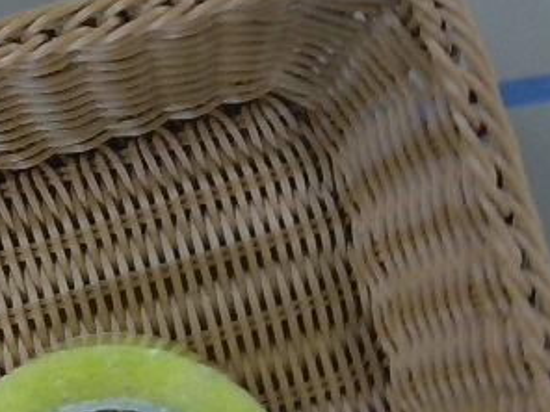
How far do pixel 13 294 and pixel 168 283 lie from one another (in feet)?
0.170

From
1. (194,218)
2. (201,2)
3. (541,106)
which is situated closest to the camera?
(201,2)

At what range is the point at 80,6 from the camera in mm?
238

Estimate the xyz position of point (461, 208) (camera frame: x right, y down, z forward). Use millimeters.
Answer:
(53, 1, 259)

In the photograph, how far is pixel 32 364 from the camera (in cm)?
23.4

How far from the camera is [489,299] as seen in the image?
258 mm

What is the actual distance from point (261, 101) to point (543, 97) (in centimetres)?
10.7

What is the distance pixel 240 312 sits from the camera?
0.956 ft

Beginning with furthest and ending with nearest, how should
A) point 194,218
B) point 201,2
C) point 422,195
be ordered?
point 194,218 → point 422,195 → point 201,2

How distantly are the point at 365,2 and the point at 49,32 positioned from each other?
9.3 centimetres

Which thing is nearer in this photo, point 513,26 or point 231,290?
point 231,290

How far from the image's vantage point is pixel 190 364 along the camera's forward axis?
0.240 meters

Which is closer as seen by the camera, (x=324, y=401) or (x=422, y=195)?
(x=422, y=195)

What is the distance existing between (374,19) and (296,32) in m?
0.025

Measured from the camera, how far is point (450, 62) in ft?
0.826

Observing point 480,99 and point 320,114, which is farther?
point 320,114

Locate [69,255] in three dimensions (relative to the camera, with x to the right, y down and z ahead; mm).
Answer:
(-69, 17, 287)

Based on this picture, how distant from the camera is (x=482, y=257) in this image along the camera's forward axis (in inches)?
10.14

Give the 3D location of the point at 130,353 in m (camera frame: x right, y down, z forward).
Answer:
(-0.040, 0.041, 0.238)

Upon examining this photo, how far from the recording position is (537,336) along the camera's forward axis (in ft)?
0.819

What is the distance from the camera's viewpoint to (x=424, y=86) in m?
0.259

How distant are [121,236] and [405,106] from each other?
0.101m
